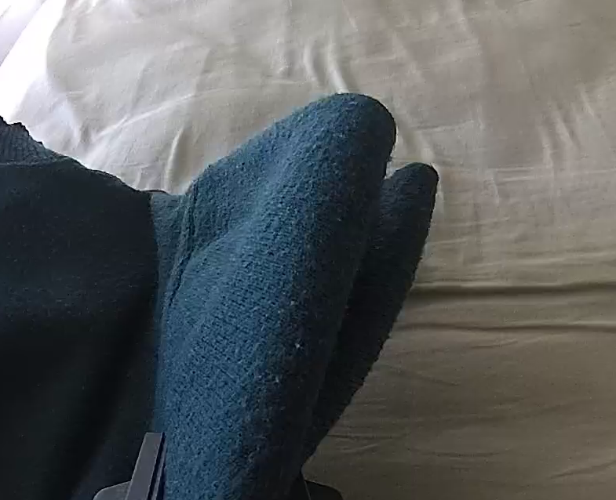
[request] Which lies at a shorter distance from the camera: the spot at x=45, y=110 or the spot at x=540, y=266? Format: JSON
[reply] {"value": "spot at x=540, y=266"}
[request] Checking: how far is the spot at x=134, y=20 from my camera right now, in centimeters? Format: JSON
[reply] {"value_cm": 54.3}
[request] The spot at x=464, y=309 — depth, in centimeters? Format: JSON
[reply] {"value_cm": 22.7}
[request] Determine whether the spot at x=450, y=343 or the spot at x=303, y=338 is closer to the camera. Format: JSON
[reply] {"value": "spot at x=303, y=338"}
